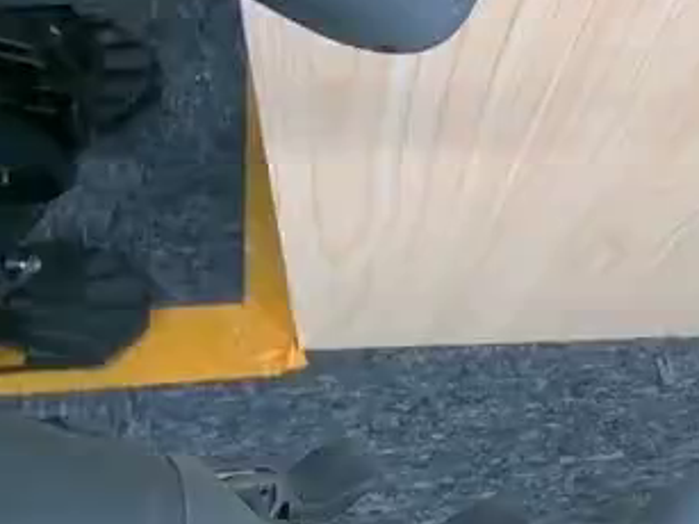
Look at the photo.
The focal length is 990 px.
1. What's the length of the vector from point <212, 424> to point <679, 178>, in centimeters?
Approx. 47.9 centimeters.
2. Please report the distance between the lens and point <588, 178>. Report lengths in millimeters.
Approx. 452 millimeters.
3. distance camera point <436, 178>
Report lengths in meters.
Approx. 0.452 meters.
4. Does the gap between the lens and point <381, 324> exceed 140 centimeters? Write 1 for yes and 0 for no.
0
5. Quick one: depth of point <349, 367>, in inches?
Approx. 32.3 inches.
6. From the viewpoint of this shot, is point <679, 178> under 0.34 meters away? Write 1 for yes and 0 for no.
0
